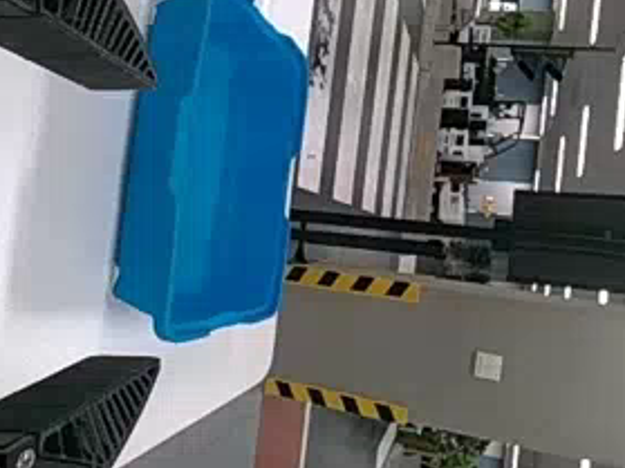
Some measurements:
Measured from the camera, point (605, 278) is 1.65 meters away.
The range from the camera to point (375, 39) is 4.16 meters.
Point (299, 379) is at a depth of 2.70 meters.
Checking point (330, 377) against point (148, 171), the farther from the camera turns out to be point (330, 377).
Point (476, 169) sits 8.63 meters from the camera.
The distance between the lens and point (216, 231) is 0.59 meters.
